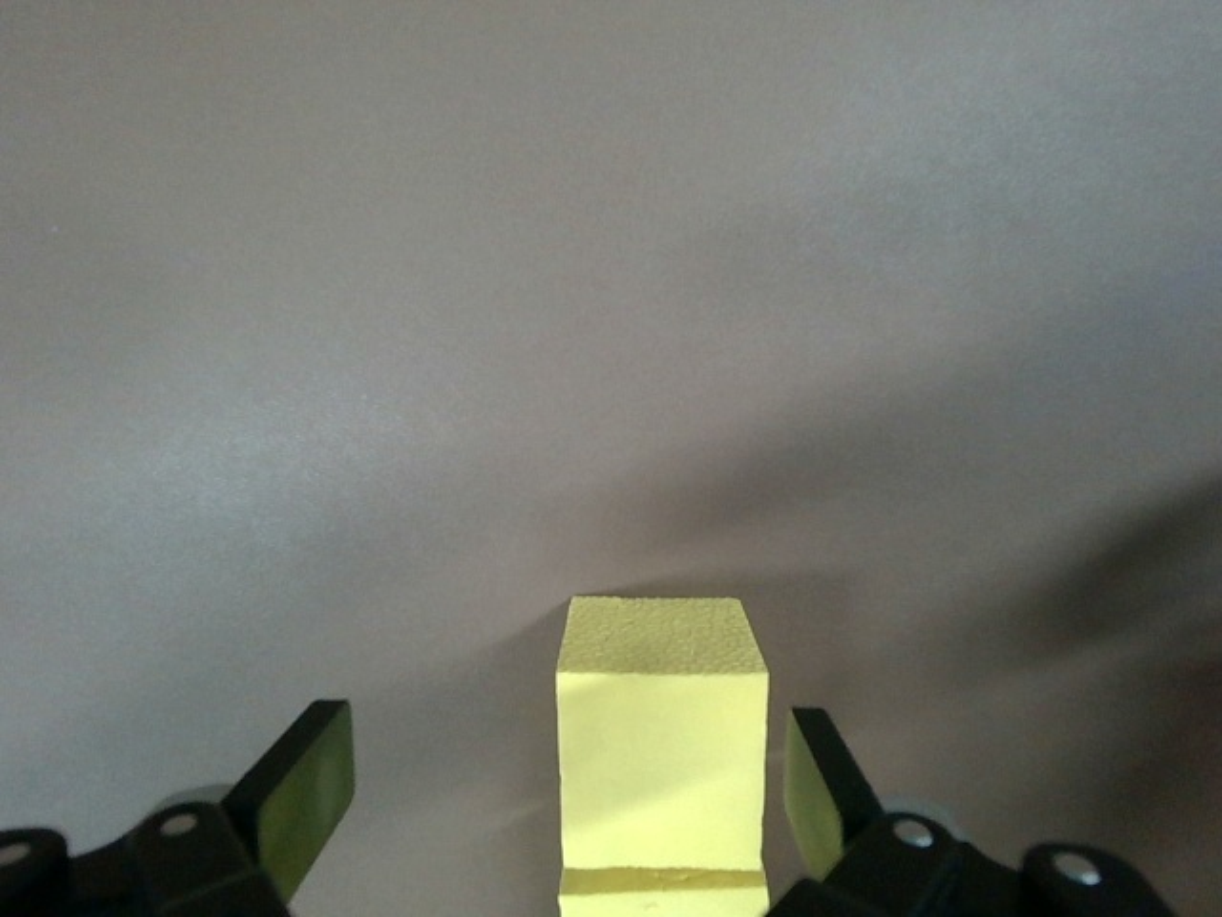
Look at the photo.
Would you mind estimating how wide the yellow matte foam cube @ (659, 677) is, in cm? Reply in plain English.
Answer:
The yellow matte foam cube @ (659, 677) has a width of 5.9 cm.
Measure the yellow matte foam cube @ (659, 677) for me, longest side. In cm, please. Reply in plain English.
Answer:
The overall length of the yellow matte foam cube @ (659, 677) works out to 8.2 cm.
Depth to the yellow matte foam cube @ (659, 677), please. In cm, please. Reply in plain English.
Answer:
The range from the camera to the yellow matte foam cube @ (659, 677) is 20.7 cm.
